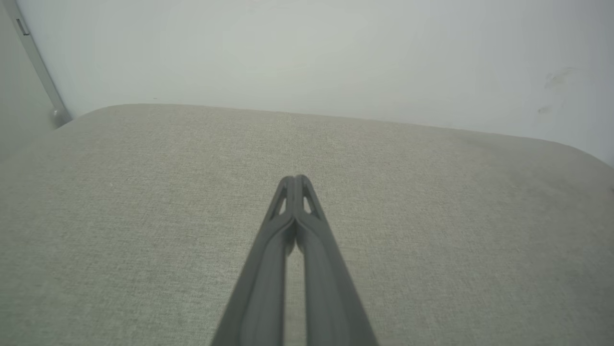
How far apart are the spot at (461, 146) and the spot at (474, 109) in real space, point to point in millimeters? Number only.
357
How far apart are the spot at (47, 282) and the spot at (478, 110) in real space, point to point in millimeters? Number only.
900
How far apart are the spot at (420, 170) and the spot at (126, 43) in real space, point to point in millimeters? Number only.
721
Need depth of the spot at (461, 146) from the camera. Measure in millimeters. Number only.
412
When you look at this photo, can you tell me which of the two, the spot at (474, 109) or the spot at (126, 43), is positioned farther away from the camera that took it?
spot at (474, 109)
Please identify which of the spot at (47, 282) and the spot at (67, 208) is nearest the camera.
spot at (47, 282)
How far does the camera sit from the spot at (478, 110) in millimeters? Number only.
669
